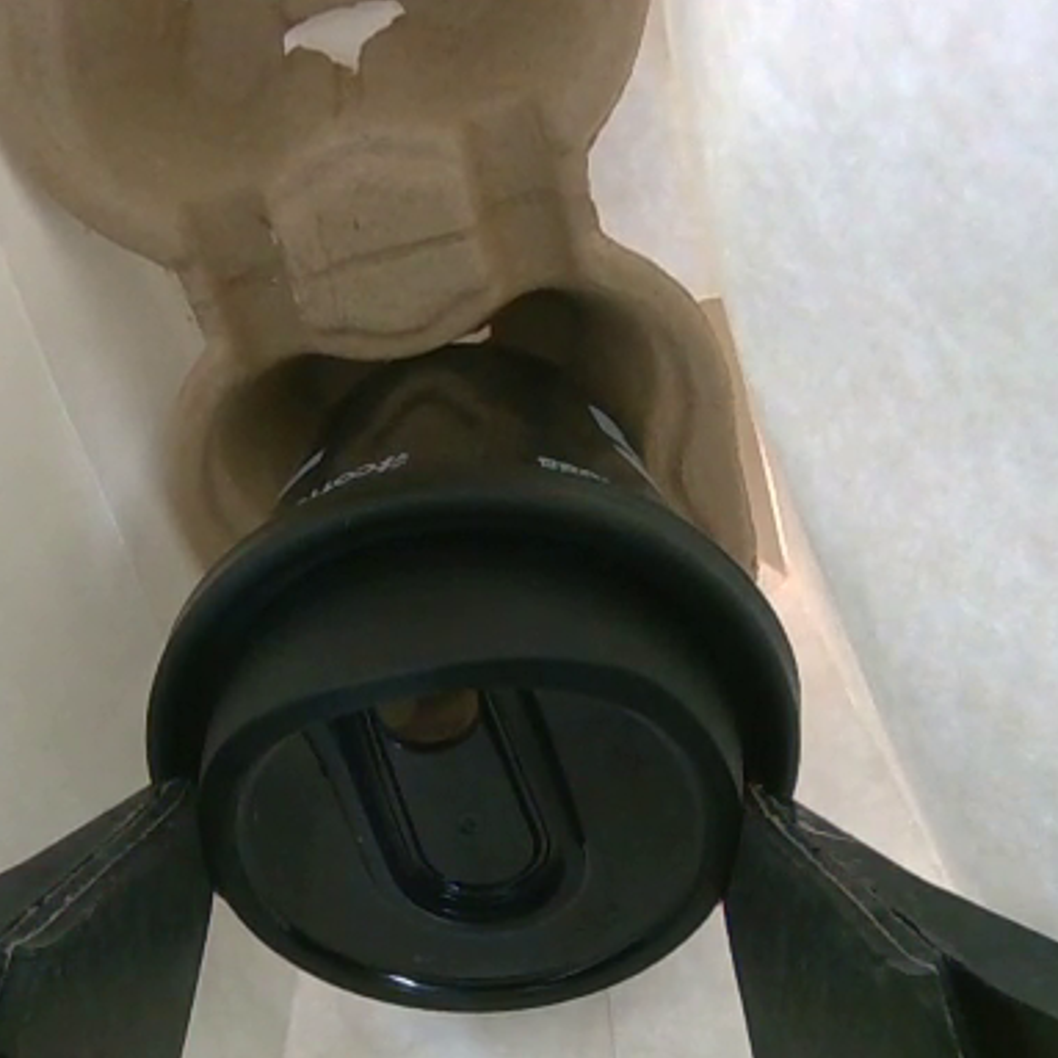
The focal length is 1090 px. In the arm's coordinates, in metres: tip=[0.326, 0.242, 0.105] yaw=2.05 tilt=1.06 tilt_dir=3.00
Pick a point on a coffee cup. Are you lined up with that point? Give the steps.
Coffee cup: pixel (465, 783)
Going straight down, the gripper lands at: (450, 776)
Error right in the image ≈ -0.011 m
Error up in the image ≈ 0.002 m
Image right, in the arm's axes = (cos(yaw), sin(yaw)) = (cos(2.05), sin(2.05)) = (-0.461, 0.887)
Image up, in the arm's axes = (-sin(yaw), cos(yaw)) = (-0.887, -0.461)
Move = error right * image right + error up * image up = -0.011 * (-0.461, 0.887) + 0.002 * (-0.887, -0.461) = (0.003, -0.011) m
New position = tip + move = (0.326, 0.242) + (0.003, -0.011) = (0.329, 0.231) m
Length of the move = sqrt(0.003^2 + (-0.011)^2) = 0.011 m
Lined up (within 0.02 m)? 0.011 < 0.02, so yes
